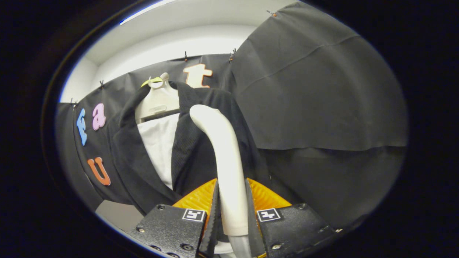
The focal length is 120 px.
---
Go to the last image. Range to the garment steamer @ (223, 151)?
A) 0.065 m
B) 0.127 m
B
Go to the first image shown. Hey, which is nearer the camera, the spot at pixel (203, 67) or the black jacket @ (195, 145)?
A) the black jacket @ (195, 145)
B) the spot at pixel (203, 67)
A
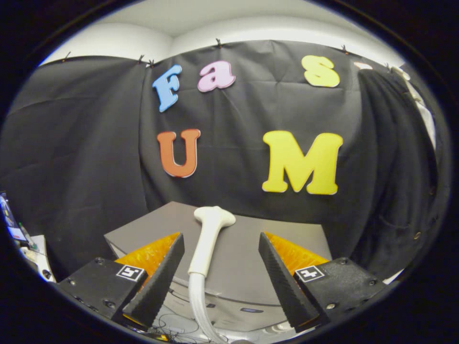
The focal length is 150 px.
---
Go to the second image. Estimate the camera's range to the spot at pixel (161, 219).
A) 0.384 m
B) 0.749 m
A
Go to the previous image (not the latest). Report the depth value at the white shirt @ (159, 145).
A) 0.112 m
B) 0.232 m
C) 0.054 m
B
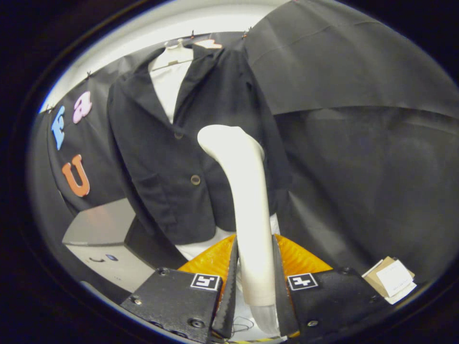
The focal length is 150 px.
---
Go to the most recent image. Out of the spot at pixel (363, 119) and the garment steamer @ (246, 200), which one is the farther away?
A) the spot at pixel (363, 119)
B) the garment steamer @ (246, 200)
A
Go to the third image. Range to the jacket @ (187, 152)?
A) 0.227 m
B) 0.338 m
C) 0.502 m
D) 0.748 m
B
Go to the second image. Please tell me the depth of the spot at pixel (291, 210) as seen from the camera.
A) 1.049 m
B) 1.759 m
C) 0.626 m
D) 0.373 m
C
